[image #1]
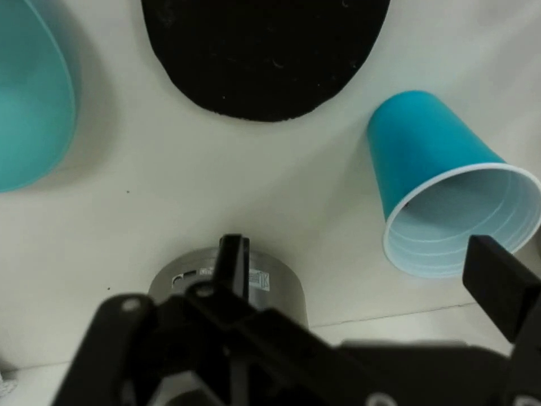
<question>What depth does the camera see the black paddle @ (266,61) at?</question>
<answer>28.7 centimeters</answer>
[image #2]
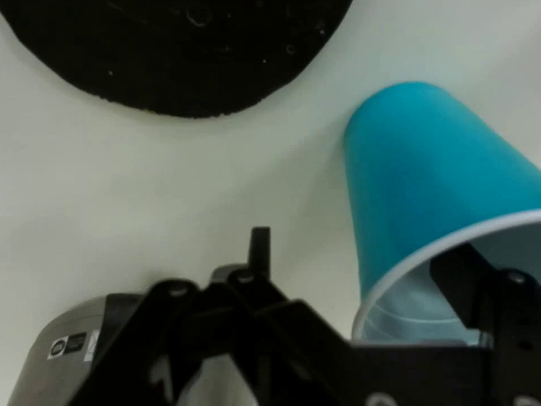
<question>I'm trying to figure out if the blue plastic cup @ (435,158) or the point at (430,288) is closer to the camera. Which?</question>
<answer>The blue plastic cup @ (435,158)</answer>
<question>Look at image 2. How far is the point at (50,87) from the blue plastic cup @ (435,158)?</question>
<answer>17.6 centimeters</answer>
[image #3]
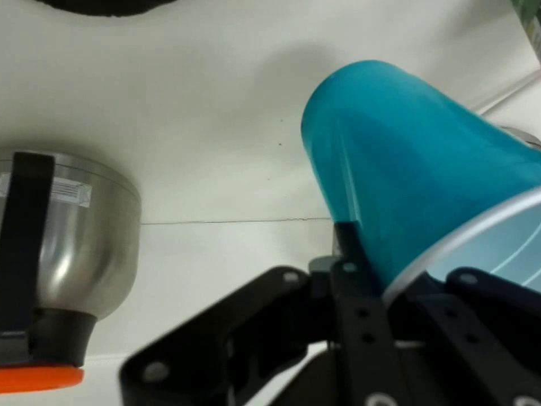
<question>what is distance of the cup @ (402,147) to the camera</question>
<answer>13.9 centimeters</answer>
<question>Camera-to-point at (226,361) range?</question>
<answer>9.2 centimeters</answer>
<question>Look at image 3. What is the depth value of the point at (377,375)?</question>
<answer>7.5 centimeters</answer>
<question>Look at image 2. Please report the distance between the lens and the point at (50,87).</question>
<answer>19.9 centimeters</answer>
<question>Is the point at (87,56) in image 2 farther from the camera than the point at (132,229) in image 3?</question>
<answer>No</answer>
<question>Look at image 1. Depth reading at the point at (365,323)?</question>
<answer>51.5 centimeters</answer>
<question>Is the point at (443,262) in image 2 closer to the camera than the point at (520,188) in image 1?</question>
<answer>Yes</answer>
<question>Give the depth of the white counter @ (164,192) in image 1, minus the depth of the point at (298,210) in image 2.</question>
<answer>12.4 centimeters</answer>
